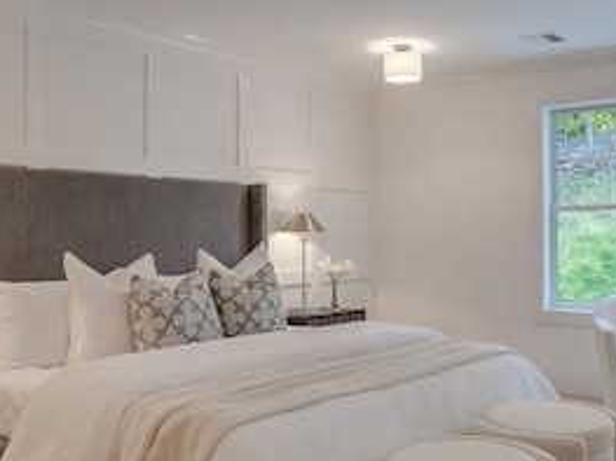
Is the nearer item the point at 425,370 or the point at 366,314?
the point at 425,370

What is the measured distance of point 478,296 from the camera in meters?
5.89

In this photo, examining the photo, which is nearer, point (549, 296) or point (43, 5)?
point (43, 5)

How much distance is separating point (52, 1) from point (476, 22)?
97.8 inches

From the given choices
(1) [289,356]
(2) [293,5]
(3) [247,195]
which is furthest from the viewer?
(3) [247,195]

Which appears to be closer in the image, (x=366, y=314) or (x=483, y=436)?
(x=483, y=436)

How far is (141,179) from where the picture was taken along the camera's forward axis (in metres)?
4.66

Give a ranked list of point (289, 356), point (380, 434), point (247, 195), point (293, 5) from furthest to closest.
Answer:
point (247, 195) → point (293, 5) → point (289, 356) → point (380, 434)

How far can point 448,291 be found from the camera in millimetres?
6080

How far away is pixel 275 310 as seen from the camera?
4.26 metres

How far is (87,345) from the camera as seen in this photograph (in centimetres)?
369

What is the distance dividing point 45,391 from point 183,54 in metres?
2.76

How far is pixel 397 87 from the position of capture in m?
6.35

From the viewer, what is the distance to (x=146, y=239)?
4.64 meters

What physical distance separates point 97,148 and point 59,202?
48cm

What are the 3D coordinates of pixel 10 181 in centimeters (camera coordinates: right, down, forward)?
(-155, -26, 409)

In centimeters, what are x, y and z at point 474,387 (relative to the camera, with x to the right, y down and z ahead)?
(76, 71, 318)

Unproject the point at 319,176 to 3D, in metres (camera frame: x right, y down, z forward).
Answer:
(0.13, -0.44, 6.00)

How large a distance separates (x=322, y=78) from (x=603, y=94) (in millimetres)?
2250

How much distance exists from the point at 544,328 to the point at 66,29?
397 centimetres

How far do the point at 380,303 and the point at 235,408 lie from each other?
4.14 m

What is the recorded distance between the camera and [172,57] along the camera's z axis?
16.4 feet

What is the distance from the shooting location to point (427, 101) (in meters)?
6.22
